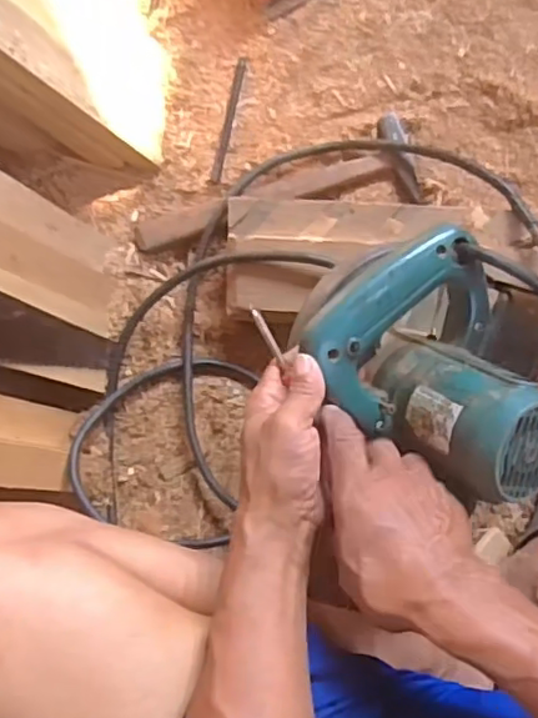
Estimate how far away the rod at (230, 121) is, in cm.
71.1
